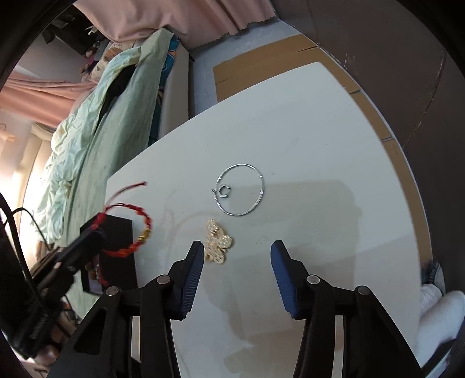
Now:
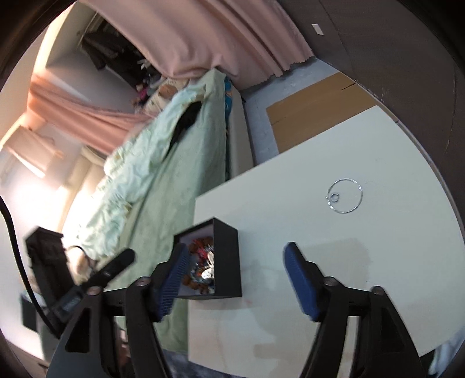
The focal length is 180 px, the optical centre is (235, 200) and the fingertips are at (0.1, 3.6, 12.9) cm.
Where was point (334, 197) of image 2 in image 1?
[224, 191]
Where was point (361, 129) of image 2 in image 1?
[285, 90]
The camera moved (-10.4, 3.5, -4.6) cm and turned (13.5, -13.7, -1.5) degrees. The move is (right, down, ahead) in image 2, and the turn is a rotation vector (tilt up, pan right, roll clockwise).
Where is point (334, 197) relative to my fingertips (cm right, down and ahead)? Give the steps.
Match in image 1: (224, 191)
Lens distortion: too large to triangulate
Depth by eye ≈ 21.7 cm
Right of the camera ≈ 13.5 cm
Down from the camera ≈ -0.3 cm
Offset = (right, down, depth) − fingertips = (13.5, -0.3, 21.7) − (0.1, 3.6, 12.9) = (13.4, -3.9, 8.8) cm
Would the fingertips close on that exact spot? no
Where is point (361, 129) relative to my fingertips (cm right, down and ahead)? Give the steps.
Match in image 1: (285, 90)
Lens distortion: too large to triangulate
Depth by eye ≈ 22.0 cm
Right of the camera ≈ 20.3 cm
Down from the camera ≈ -11.4 cm
Offset = (right, down, depth) − fingertips = (20.3, -11.4, 22.0) − (0.1, 3.6, 12.9) = (20.2, -15.0, 9.1) cm
Would the fingertips close on that exact spot? no
